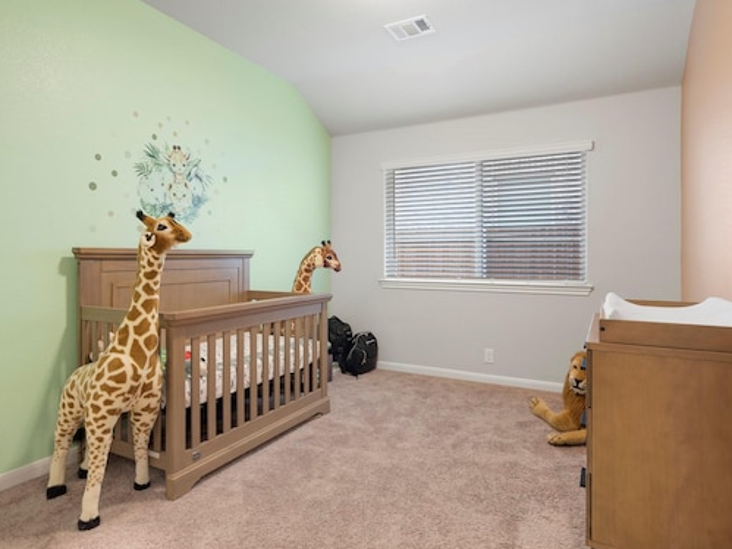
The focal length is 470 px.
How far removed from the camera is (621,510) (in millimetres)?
1413

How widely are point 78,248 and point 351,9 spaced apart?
6.33 ft

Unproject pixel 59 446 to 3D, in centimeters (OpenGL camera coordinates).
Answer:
(-127, -71, -187)

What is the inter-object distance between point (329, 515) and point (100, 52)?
7.99 feet

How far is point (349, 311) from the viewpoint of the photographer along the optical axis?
4.34 metres

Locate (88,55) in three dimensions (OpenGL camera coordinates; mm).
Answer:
(-1386, 1096, -2230)

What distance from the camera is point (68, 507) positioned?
1793 mm

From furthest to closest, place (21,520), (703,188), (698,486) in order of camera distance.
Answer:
(703,188) > (21,520) > (698,486)

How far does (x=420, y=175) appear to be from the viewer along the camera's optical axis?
4.05 metres

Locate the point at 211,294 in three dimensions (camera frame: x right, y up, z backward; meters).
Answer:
(-0.98, -0.12, -2.92)

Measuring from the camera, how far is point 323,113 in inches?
159

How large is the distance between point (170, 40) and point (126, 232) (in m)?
1.19

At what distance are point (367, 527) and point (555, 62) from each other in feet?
9.81

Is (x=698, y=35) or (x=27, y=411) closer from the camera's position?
(x=27, y=411)

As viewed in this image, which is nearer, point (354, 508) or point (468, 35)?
point (354, 508)

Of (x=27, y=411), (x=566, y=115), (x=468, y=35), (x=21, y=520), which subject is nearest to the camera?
(x=21, y=520)

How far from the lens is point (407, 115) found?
3.87 metres

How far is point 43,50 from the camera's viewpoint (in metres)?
2.03

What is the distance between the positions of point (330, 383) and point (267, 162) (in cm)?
178

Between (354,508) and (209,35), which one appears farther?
(209,35)

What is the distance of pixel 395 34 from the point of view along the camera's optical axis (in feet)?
9.58

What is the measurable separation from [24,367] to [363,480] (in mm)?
1579

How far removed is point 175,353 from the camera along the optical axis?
190 cm
